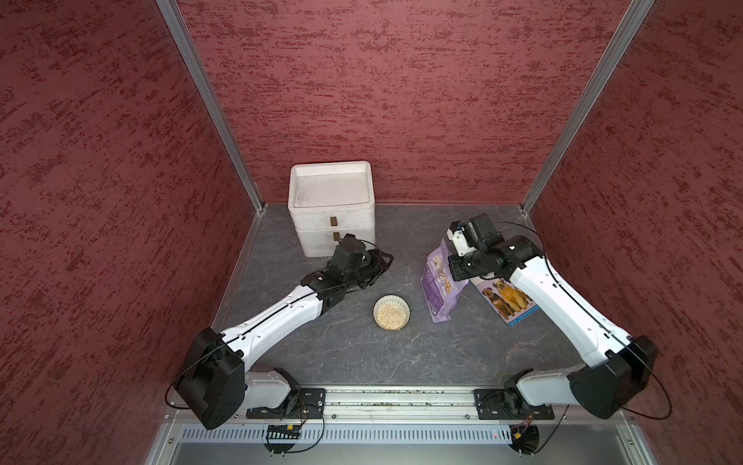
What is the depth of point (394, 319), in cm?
85.3
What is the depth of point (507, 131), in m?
0.996
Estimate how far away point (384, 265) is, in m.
0.717
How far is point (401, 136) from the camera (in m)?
1.006
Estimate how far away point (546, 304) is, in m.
0.485
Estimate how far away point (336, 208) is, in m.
0.878
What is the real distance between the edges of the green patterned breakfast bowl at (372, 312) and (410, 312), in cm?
12.1
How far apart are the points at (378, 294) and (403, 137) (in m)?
0.563
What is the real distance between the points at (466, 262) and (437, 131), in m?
0.531
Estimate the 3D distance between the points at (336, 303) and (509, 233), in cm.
83.6
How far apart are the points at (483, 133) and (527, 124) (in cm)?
14.8
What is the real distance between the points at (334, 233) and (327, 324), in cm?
29.9
